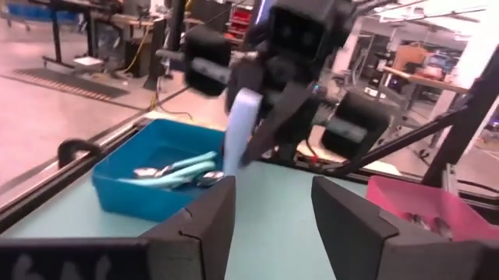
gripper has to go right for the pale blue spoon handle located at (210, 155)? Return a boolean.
False

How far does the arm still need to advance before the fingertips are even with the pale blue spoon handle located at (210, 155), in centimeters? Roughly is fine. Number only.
39

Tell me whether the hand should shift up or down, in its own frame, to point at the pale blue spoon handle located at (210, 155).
down

